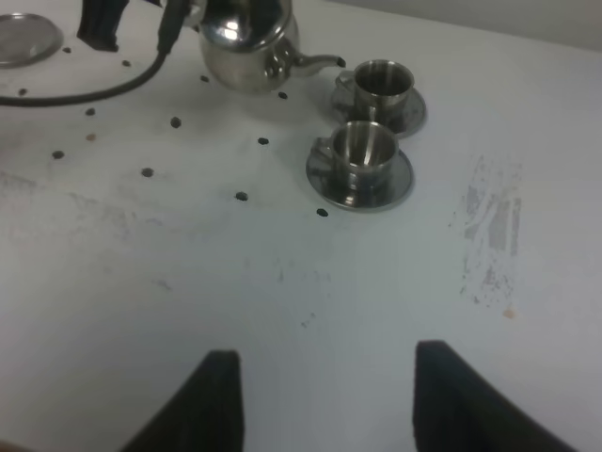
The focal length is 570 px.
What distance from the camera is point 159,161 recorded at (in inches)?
20.65

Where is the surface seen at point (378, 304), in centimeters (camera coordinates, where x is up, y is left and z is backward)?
(-5.8, -5.7, -43.3)

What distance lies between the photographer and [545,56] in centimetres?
66.4

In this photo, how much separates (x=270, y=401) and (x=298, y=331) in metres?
0.056

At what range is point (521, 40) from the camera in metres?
0.683

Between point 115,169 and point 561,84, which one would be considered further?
point 561,84

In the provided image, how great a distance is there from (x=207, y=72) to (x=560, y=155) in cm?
36.7

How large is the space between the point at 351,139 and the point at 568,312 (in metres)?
0.222

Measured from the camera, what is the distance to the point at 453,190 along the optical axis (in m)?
0.517

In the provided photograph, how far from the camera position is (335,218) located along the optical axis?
48.8cm

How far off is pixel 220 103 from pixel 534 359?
37.4cm

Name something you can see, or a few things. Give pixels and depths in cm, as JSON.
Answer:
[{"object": "teapot", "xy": [245, 42], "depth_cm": 45.4}]

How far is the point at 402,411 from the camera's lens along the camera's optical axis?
380 mm

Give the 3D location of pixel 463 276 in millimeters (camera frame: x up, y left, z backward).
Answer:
(-39, -126, -455)

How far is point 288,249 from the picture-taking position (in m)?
0.464

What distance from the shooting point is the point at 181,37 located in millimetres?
657

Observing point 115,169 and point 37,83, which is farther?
point 37,83

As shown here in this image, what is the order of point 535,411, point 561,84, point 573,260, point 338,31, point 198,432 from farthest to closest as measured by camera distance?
point 338,31, point 561,84, point 573,260, point 535,411, point 198,432
